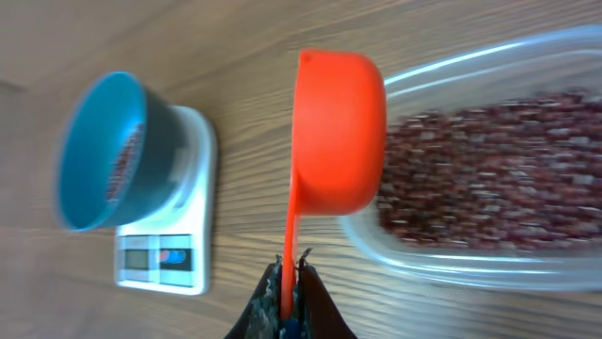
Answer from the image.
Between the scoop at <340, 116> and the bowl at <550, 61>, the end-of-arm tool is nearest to the scoop.
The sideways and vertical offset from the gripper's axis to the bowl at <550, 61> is 0.13 meters to the right and 0.06 meters up.
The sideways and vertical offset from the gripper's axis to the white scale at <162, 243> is 0.16 meters to the left and 0.15 meters down.
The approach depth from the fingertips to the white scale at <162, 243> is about 0.21 meters.
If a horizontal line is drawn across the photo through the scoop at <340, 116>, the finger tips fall below it.
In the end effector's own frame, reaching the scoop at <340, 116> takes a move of 0.01 meters to the right, 0.05 meters up and 0.01 meters forward.
